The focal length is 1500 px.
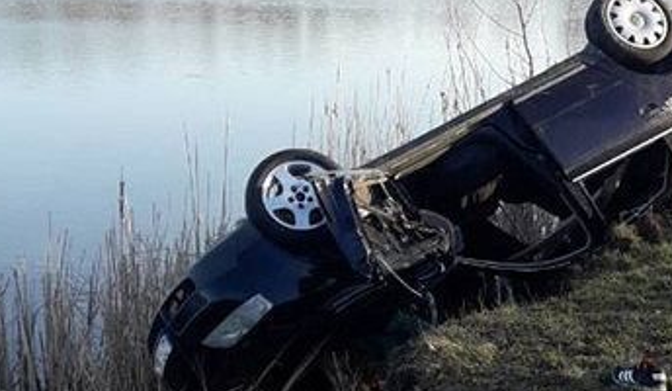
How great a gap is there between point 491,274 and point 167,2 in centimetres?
1839

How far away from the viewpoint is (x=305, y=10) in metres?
23.9

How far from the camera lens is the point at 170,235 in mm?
10706

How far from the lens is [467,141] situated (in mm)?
7363

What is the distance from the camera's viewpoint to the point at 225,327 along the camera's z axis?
21.0 ft

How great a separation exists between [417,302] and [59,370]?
2.08 meters

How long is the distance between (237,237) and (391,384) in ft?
3.24

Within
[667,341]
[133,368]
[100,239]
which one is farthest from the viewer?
[100,239]

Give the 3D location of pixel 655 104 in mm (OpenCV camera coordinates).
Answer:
(1645, -470, 7643)

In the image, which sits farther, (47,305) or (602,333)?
(47,305)

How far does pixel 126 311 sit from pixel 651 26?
317 centimetres

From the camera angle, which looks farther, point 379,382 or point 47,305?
point 47,305

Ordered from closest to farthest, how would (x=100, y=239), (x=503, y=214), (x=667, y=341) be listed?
1. (x=667, y=341)
2. (x=503, y=214)
3. (x=100, y=239)

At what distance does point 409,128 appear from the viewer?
12.5 m

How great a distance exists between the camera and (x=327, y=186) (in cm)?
647

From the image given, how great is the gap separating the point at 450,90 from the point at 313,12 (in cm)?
971

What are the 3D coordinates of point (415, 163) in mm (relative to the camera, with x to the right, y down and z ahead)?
(379, -155, 7169)

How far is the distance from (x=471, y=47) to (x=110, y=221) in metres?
6.52

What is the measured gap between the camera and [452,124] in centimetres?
737

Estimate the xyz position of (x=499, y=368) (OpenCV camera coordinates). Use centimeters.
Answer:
(66, 70, 602)

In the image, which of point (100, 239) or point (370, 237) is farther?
point (100, 239)

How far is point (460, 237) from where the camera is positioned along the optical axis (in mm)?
6876

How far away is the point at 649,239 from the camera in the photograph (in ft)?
25.4
